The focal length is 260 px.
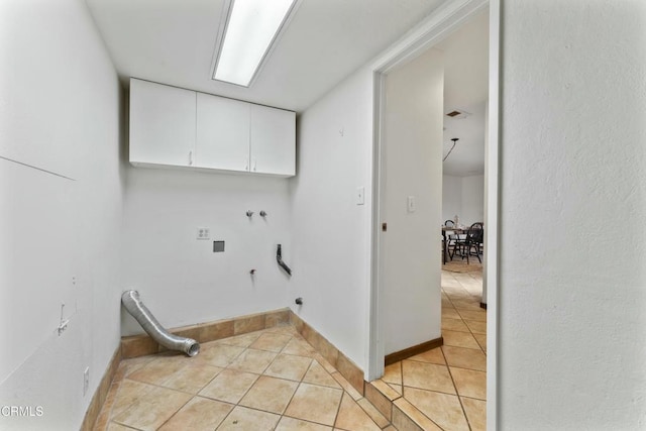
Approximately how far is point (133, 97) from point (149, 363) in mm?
2048

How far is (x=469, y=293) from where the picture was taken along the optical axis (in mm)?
3512

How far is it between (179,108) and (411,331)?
253 cm

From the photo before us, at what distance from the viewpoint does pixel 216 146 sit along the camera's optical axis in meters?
2.29

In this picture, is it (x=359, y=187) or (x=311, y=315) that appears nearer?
(x=359, y=187)

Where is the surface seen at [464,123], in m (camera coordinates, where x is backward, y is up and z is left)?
(-3.70, 1.29, -1.99)

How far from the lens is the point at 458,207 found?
8.86m

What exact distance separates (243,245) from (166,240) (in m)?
0.68

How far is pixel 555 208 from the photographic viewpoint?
858 mm

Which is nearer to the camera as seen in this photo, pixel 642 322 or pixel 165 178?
pixel 642 322

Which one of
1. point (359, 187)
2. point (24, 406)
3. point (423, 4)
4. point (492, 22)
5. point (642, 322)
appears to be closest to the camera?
point (642, 322)

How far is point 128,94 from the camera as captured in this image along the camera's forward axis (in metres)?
2.17

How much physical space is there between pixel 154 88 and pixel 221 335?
2195 mm

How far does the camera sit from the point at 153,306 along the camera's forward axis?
227 centimetres

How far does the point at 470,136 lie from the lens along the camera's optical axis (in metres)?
4.32

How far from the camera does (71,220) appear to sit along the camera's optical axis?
3.82 ft

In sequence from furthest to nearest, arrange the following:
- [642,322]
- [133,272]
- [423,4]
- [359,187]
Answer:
[133,272]
[359,187]
[423,4]
[642,322]

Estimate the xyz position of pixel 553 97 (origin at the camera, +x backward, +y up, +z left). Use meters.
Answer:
(-0.86, 0.39, -0.76)

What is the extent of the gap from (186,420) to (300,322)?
122 cm

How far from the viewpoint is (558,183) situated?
0.85 m

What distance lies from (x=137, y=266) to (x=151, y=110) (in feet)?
4.21

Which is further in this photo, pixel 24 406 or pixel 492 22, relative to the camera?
pixel 492 22

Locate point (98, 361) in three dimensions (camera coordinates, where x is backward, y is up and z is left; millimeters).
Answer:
(-1547, -861, 1321)
